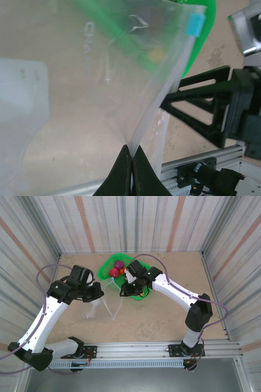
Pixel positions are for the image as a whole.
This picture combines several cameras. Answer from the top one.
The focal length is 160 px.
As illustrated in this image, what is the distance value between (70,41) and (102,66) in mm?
82

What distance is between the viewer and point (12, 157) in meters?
0.280

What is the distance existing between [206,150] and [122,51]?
18.66 inches

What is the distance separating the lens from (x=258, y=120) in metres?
0.132

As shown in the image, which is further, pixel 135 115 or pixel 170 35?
pixel 135 115

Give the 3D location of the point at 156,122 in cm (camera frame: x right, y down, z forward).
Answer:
(7.8, 7.1, 44.3)

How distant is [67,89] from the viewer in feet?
1.044

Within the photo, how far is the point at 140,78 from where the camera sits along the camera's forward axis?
1.199ft

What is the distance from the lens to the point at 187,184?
51.6cm

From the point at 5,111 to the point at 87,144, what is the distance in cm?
16.4

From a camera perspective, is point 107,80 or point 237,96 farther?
point 107,80

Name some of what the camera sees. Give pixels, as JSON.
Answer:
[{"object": "whitish zipper", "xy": [165, 91]}, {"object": "clear zip-top bag", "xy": [94, 82]}]

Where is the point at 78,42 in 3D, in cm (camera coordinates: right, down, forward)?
(-10.3, -11.2, 32.1)

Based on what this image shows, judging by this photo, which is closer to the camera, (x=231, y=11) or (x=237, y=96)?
(x=237, y=96)

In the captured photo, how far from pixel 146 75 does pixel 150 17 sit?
12.3 cm

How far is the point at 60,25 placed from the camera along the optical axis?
0.992 ft

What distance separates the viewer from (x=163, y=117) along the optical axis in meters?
0.452

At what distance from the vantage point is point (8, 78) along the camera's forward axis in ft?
0.880
